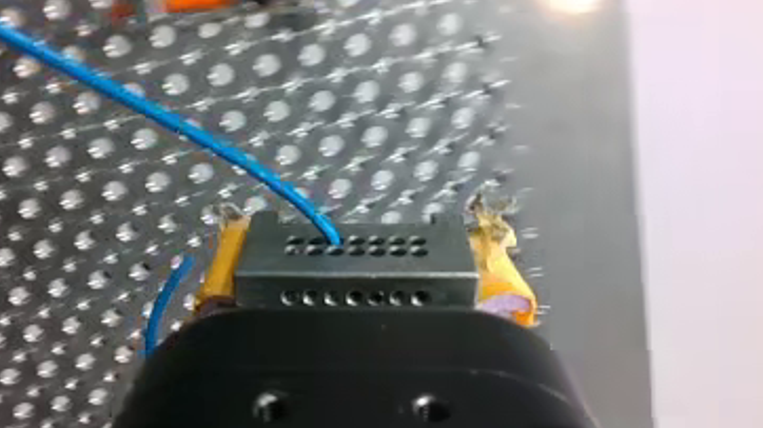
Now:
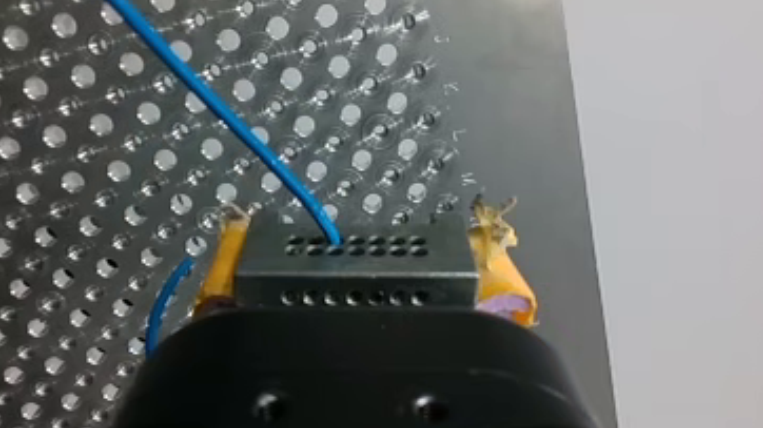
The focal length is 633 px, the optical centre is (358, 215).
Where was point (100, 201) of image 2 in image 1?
[96, 218]
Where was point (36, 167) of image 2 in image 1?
[39, 185]
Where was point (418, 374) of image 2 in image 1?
on the gripper
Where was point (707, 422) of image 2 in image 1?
out of view
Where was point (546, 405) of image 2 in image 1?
on the gripper
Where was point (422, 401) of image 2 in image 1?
on the gripper
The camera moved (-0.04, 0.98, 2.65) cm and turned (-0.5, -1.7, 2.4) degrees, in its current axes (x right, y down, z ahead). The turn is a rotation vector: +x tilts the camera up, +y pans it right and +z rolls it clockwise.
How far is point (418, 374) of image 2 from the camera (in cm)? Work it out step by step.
In image 1: it moves with the camera, so can't triangulate
Depth by eye: about 7.9 cm
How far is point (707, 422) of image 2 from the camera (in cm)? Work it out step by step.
In image 1: out of view, so can't triangulate
Depth by eye: about 37.1 cm
